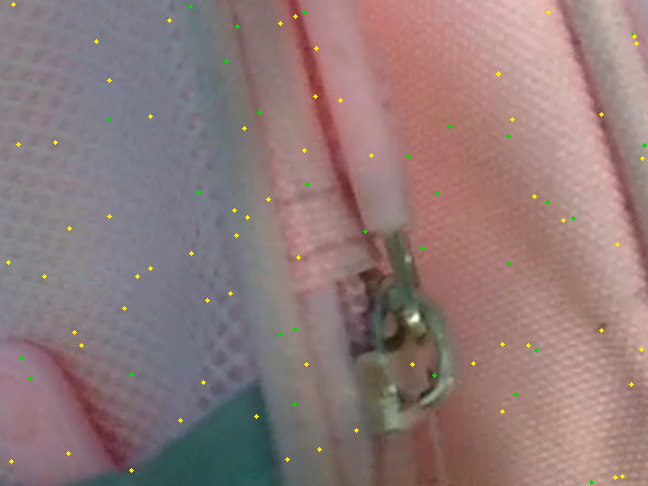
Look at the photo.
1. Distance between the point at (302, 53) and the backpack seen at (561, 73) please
approximately 2.5 cm
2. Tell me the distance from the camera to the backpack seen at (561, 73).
approximately 8.5 cm
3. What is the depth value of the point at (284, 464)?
approximately 7.3 cm
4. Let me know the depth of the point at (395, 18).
approximately 8.6 cm
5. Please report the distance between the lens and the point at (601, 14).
approximately 8.5 cm
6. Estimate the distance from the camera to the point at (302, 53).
approximately 8.0 cm
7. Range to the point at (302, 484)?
approximately 7.3 cm
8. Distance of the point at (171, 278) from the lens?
approximately 8.1 cm
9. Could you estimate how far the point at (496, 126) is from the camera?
approximately 8.7 cm
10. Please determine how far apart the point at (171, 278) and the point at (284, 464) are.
approximately 2.0 cm
